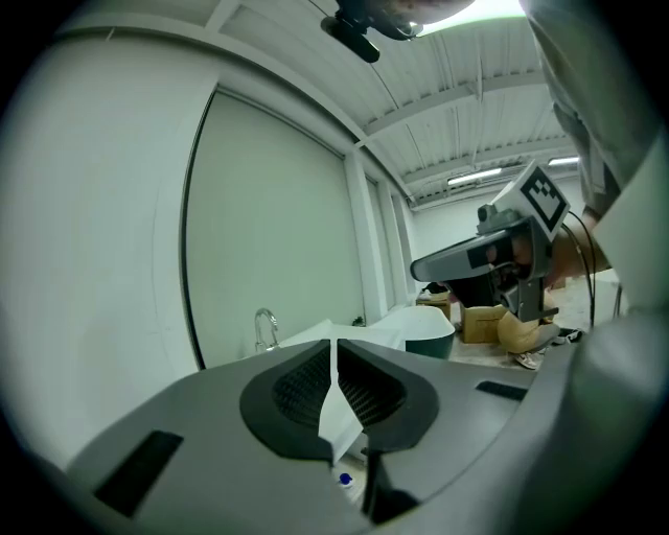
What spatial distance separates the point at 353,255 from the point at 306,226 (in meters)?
0.660

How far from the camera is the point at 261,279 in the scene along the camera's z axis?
829mm

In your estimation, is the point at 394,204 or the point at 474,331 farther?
the point at 394,204

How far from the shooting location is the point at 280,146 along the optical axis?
3.313 feet

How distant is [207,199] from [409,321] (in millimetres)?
2117

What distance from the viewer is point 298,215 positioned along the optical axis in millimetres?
1099

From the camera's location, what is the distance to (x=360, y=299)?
1.641m

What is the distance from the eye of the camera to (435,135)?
1653mm

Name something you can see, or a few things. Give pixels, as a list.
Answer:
- white spatula [341, 423]

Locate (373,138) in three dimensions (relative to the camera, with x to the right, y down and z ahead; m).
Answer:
(0.460, -1.547, 1.553)

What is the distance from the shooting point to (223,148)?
67.2cm

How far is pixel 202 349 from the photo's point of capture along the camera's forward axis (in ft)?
1.750

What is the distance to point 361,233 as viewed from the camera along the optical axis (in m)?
1.695

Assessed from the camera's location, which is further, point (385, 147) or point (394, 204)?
point (394, 204)

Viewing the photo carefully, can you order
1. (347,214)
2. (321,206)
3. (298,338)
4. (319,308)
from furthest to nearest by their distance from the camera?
(347,214), (321,206), (319,308), (298,338)

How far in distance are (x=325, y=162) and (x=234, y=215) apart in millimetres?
1166

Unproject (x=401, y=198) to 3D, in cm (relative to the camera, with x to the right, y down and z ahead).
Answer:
(148.8, -155.6, 320.9)

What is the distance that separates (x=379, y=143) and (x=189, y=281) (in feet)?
8.538
